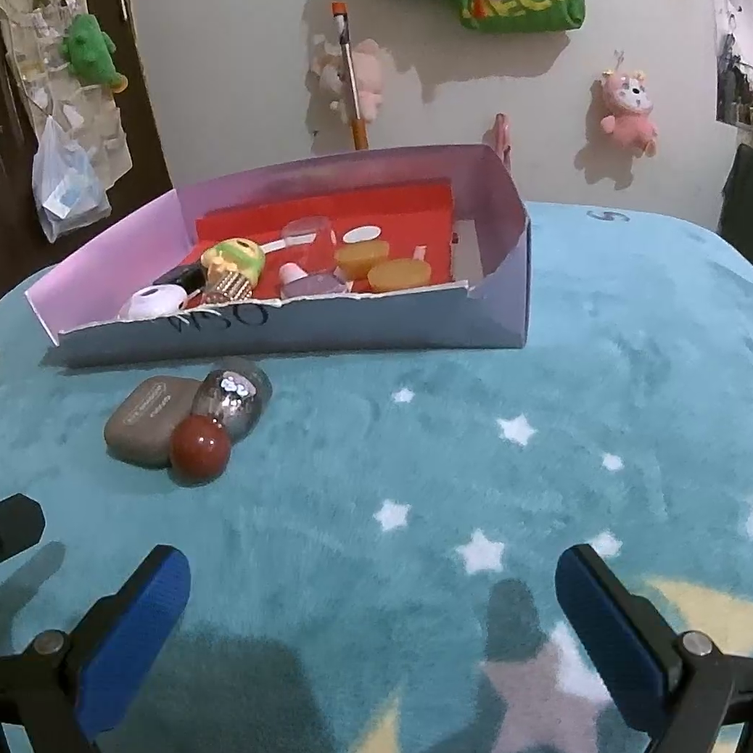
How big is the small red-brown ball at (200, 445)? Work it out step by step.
Physical span: about 2.7 cm
Endpoints: (200, 415), (200, 481)
Apparent span = 481 - 415 = 66 px
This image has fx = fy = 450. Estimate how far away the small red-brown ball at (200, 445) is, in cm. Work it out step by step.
Depth = focal length * physical span / apparent span = 450 * 2.7 / 66 = 18.4 cm
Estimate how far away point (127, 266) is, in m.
0.332
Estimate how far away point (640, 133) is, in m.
0.830
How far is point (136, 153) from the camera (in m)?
1.046
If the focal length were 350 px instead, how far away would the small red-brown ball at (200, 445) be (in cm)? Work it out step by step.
Depth = focal length * physical span / apparent span = 350 * 2.7 / 66 = 14.3 cm
